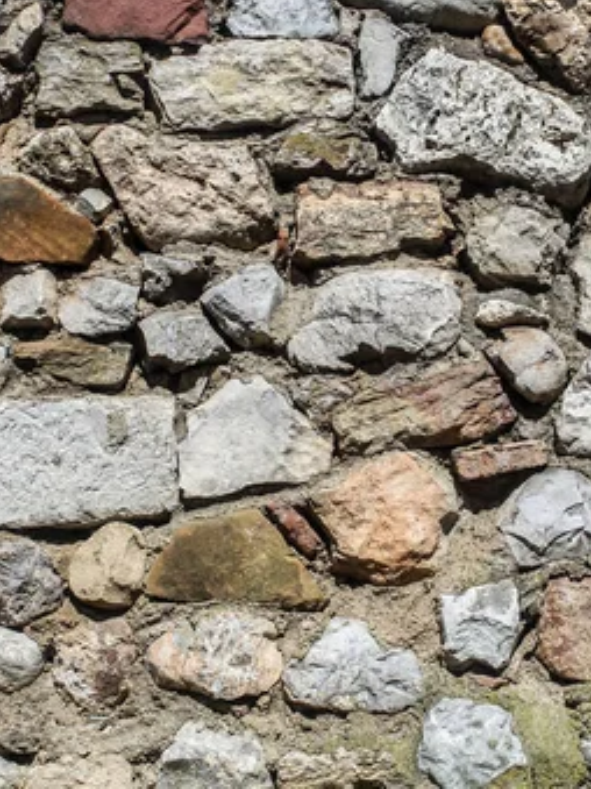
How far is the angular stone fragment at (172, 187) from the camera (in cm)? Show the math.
Opposite edges: (110, 187), (274, 188)
True size ≈ 25.2 cm
Size in pixels = √((274 − 110)² + (188 − 187)²) = 164 px
Focal length ≈ 1460 px
Depth = focal length × true size / size in pixels = 1460 × 25.2 / 164 = 224.3 cm
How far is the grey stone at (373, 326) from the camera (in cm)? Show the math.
Opposite edges: (285, 344), (462, 314)
True size ≈ 27.3 cm
Size in pixels = √((462 − 285)² + (344 − 314)²) = 180 px
Depth = focal length × true size / size in pixels = 1460 × 27.3 / 180 = 221.4 cm
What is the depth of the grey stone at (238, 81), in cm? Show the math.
Opposite edges: (149, 91), (354, 77)
True size ≈ 32.0 cm
Size in pixels = √((354 − 149)² + (91 − 77)²) = 205 px
Depth = focal length × true size / size in pixels = 1460 × 32.0 / 205 = 227.9 cm
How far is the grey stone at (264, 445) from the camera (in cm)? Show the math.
Opposite edges: (178, 447), (332, 447)
True size ≈ 23.2 cm
Size in pixels = 332 − 178 = 154 px
Depth = focal length × true size / size in pixels = 1460 × 23.2 / 154 = 219.9 cm
